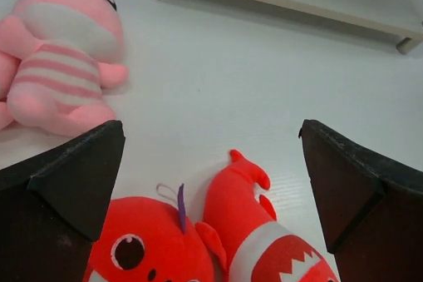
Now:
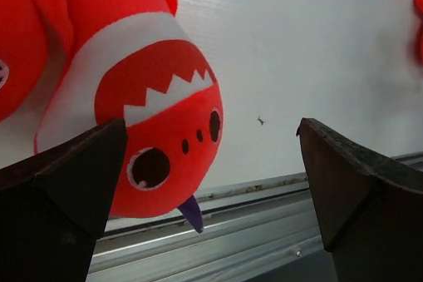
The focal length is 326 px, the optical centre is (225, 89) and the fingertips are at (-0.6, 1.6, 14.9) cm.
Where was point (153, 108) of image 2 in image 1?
out of view
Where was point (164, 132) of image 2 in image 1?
out of view
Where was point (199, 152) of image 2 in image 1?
out of view
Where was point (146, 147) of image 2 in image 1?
out of view
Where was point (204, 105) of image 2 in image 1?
[320, 276]
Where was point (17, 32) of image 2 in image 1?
[201, 261]
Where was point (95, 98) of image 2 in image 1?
out of view
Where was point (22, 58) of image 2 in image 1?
[206, 277]
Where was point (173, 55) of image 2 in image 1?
[286, 246]
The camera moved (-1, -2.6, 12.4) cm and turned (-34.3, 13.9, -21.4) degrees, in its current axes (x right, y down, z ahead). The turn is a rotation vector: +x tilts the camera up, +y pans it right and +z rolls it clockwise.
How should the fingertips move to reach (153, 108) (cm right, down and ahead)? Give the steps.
Match in image 1: out of view, so can't triangulate
Estimated depth ≈ 16.3 cm
Right of the camera = (x − centre x) × depth / focal length = (153 − 225) × 16.3 / 326 = -3.6 cm
Down from the camera = (y − centre y) × depth / focal length = (108 − 89) × 16.3 / 326 = 0.9 cm
From the fingertips = (right, down, depth) − fingertips = (-3.6, 0.9, 16.3) − (-0.6, 1.6, 14.9) = (-3.0, -0.7, 1.4) cm
Between the fingers? maybe
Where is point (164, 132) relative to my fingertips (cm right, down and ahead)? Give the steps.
Match in image 1: out of view, so can't triangulate
Estimated depth ≈ 16.6 cm
Right of the camera = (x − centre x) × depth / focal length = (164 − 225) × 16.6 / 326 = -3.1 cm
Down from the camera = (y − centre y) × depth / focal length = (132 − 89) × 16.6 / 326 = 2.2 cm
From the fingertips = (right, down, depth) − fingertips = (-3.1, 2.2, 16.6) − (-0.6, 1.6, 14.9) = (-2.5, 0.6, 1.7) cm
Between the fingers? maybe
